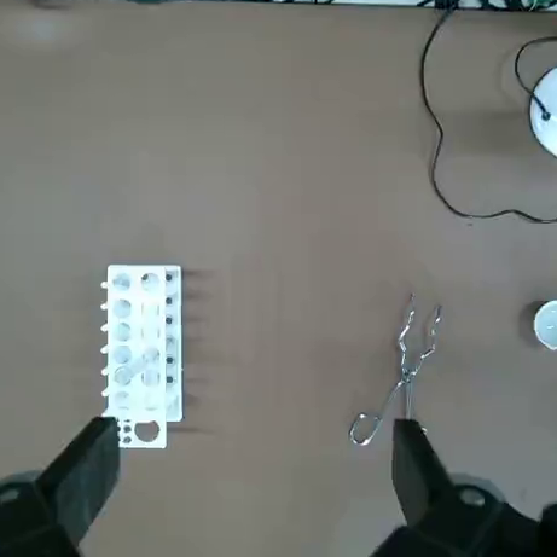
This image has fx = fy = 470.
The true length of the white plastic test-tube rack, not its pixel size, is 223 mm.
